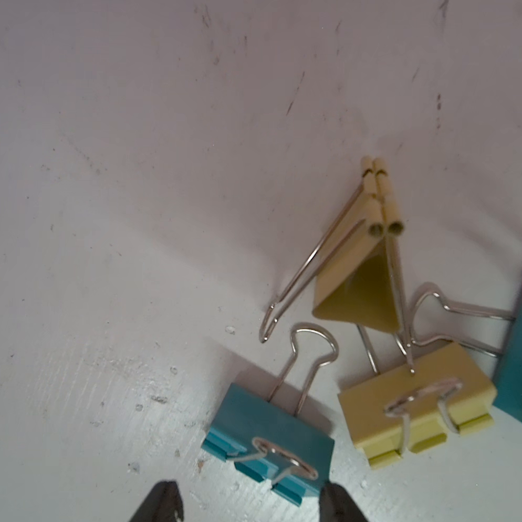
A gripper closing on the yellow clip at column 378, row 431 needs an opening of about 0.034 metres.
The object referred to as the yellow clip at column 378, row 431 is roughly 0.051 metres long.
